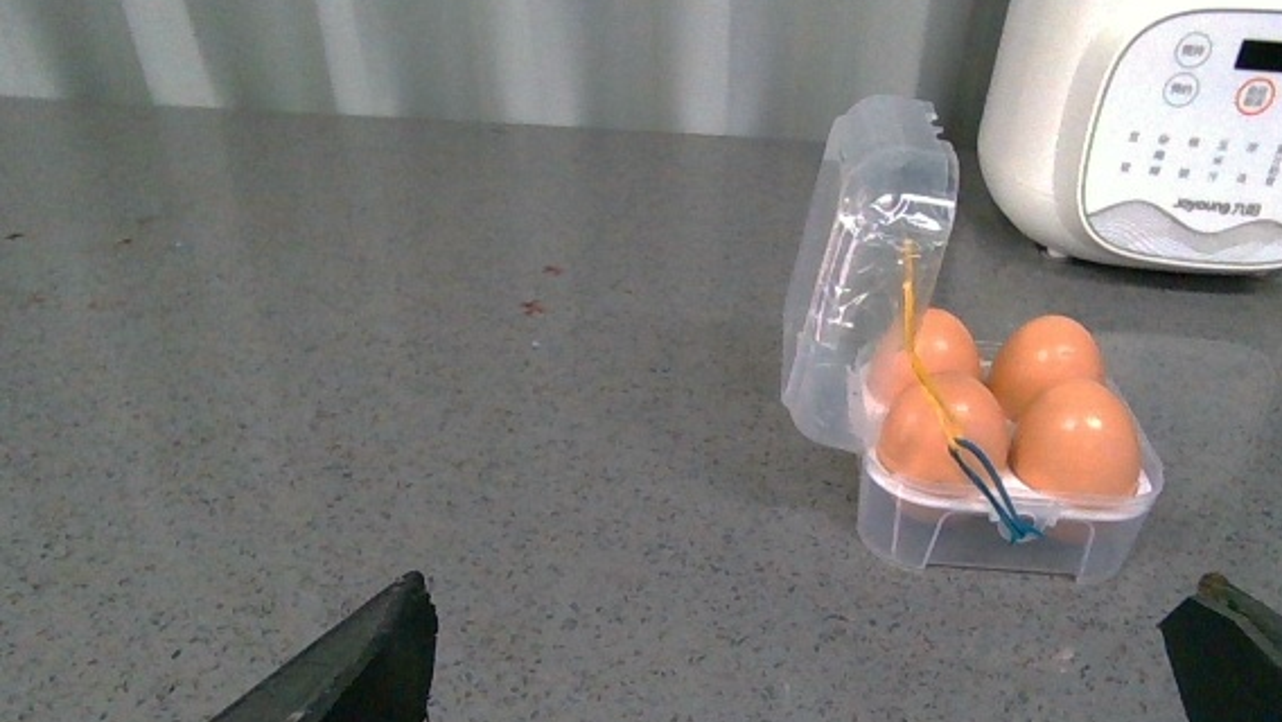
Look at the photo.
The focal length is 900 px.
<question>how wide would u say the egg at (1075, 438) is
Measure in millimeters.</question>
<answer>Approximately 38 millimeters.</answer>
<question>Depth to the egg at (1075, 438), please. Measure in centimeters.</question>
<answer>That's 29.0 centimeters.</answer>
